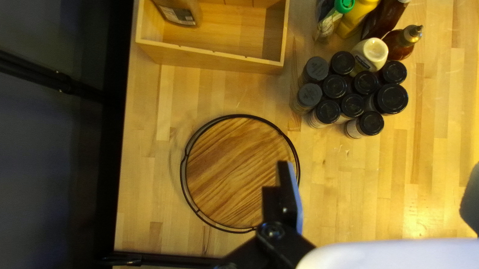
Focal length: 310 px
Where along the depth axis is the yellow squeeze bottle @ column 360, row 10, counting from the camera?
56.2 centimetres
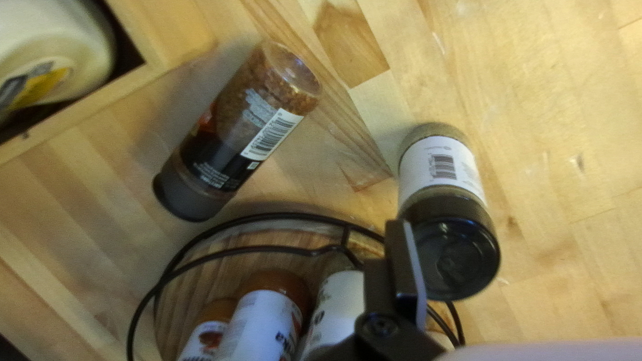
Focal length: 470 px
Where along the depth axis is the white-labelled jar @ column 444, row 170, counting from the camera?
22.1 centimetres
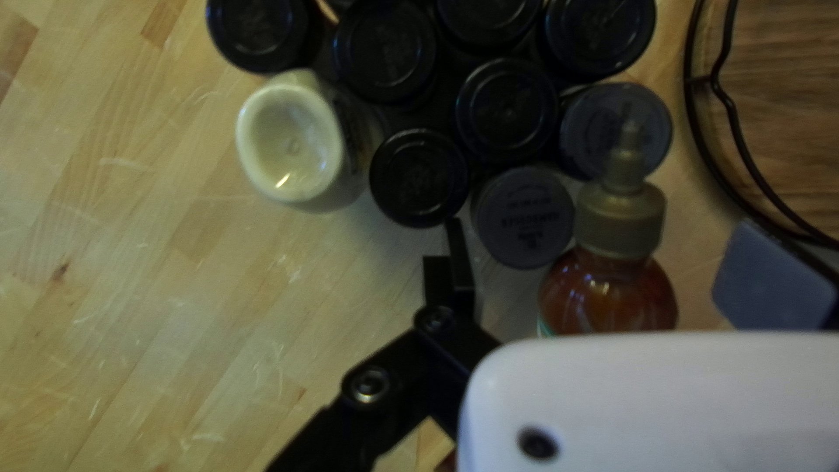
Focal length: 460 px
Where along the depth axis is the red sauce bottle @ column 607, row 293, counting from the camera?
18.5 centimetres
